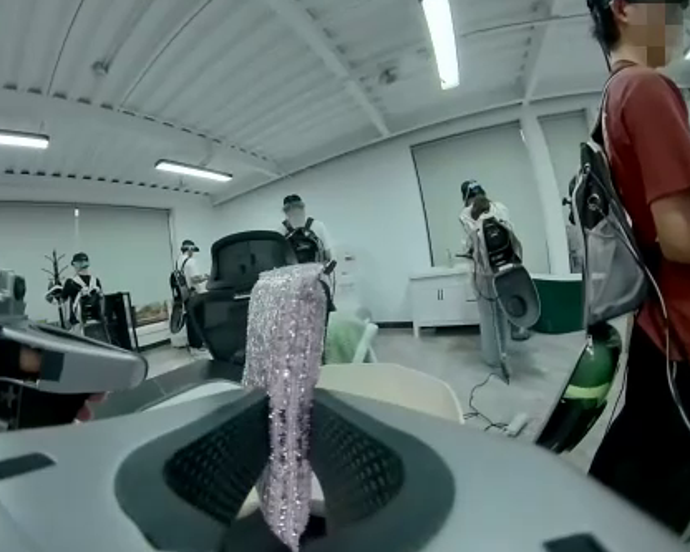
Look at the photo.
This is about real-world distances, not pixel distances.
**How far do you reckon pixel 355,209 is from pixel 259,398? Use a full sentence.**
The estimated distance from pixel 259,398 to pixel 355,209 is 372 cm.

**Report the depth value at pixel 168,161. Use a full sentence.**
The range from the camera to pixel 168,161 is 231 cm.

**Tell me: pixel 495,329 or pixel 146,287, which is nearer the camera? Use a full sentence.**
Of pixel 495,329 and pixel 146,287, the camera is closer to pixel 495,329.

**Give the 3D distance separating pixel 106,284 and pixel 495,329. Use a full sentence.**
The estimated distance from pixel 495,329 to pixel 106,284 is 495 cm.

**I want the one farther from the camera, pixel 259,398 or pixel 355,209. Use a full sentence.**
Out of pixel 259,398 and pixel 355,209, the one further from the camera is pixel 355,209.

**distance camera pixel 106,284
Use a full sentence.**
The camera is separated from pixel 106,284 by 279 cm.

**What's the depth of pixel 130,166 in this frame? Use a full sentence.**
Pixel 130,166 lies at roughly 258 cm from the camera.

